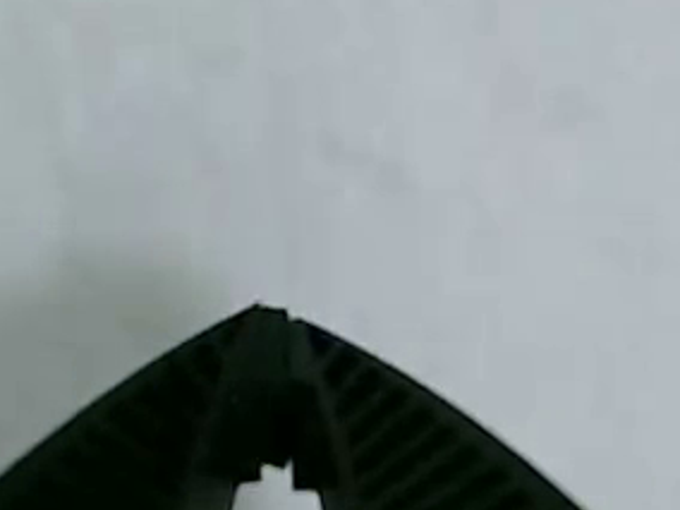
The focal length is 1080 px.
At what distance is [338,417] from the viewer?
0.365 feet

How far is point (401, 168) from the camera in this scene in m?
0.149

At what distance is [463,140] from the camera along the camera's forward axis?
0.489 ft

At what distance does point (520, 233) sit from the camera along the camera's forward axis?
0.486ft

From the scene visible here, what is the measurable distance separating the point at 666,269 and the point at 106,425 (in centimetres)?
8.0

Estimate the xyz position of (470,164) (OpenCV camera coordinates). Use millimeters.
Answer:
(18, -13, 149)

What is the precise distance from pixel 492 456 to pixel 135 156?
0.231 feet

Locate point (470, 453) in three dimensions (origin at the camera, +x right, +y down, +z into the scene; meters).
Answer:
(0.013, 0.019, 0.106)

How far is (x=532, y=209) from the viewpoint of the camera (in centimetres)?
14.8

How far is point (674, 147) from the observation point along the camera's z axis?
0.149 metres

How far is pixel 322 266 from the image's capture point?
148 mm

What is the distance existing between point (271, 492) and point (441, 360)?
0.094ft

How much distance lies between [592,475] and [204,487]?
2.53 inches

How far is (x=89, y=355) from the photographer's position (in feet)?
0.486

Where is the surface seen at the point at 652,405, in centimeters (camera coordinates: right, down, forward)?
(4.2, 2.0, 14.7)

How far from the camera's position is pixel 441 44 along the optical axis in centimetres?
15.0

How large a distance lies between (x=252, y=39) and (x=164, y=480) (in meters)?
0.070
